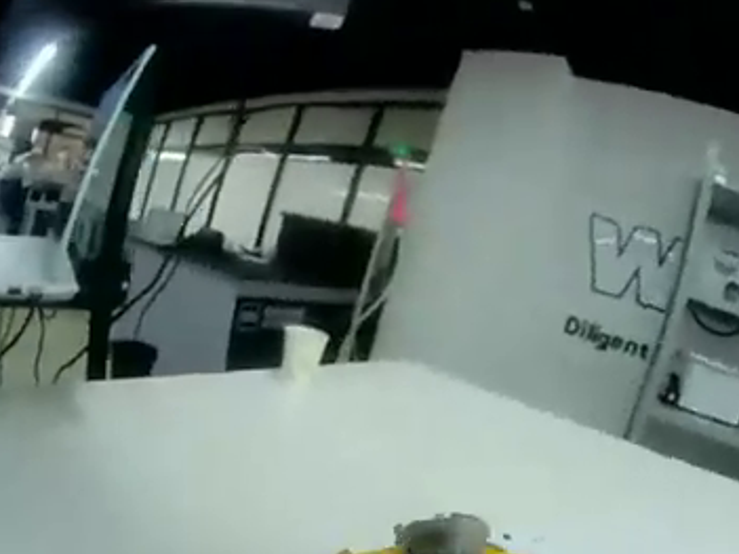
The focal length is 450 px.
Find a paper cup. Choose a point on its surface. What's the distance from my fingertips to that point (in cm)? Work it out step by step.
Where the fingertips would meet: at (461, 527), depth ≈ 12.8 cm
Paper cup: at (306, 342), depth ≈ 68.0 cm
Forward = object depth - fingertip depth = 68.0 - 12.8 = 55.2 cm
Right of the fingertips ≈ -19.5 cm
Down from the fingertips ≈ -6.0 cm
Distance = √(forward² + right² + down²) = √(55.2² + (-19.5)² + (-6.0)²) = 58.8 cm
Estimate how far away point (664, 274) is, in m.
2.292
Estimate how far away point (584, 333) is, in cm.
250.5
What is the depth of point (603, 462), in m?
0.736
